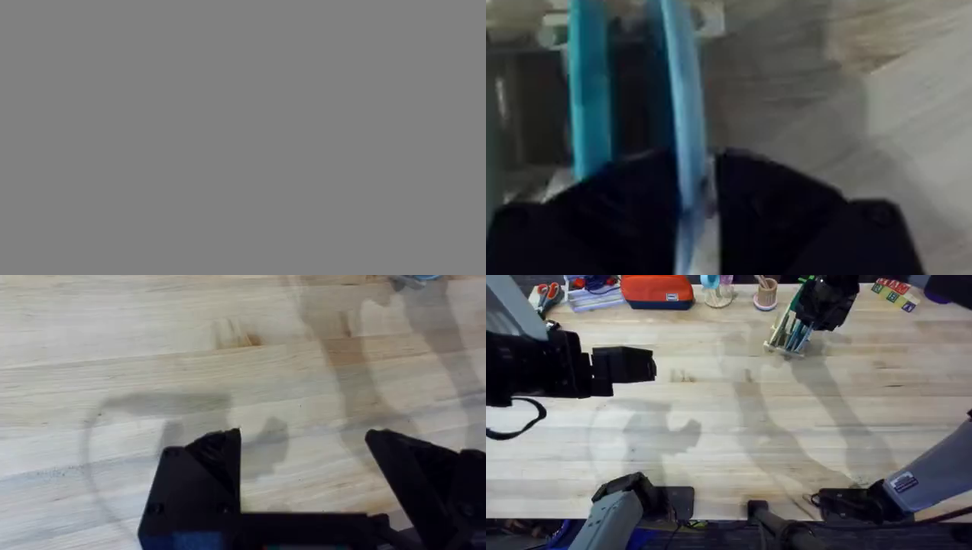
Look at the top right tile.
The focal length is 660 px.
<question>Can you tell how far the surface at 528,6 is from the camera?</question>
<answer>Roughly 29.2 cm from the viewpoint.</answer>
<question>Depth of the surface at 817,31 from the viewer?</question>
<answer>The depth is 30.0 cm.</answer>
<question>In this image, is the surface at 534,169 over 20 cm away from the camera? Reply YES or NO.</question>
<answer>YES</answer>
<question>Report the point-to-point distance between the surface at 933,102 and the surface at 528,6.</question>
<answer>I'd say 18.9 cm.</answer>
<question>Give me the depth of the surface at 884,58.</question>
<answer>30.3 cm from the camera.</answer>
<question>Measure the surface at 817,31 to the surface at 909,51, straight line.</question>
<answer>Estimated: 4.3 cm.</answer>
